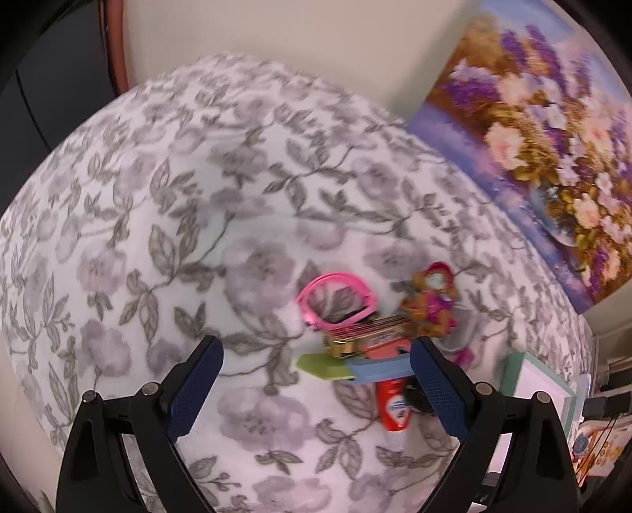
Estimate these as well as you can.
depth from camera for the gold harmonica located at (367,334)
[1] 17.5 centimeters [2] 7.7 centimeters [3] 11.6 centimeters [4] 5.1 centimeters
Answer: [1] 17.5 centimeters
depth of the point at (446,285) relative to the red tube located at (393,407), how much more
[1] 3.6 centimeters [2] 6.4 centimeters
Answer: [1] 3.6 centimeters
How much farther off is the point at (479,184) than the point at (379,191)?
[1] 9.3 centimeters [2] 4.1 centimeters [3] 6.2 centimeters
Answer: [3] 6.2 centimeters
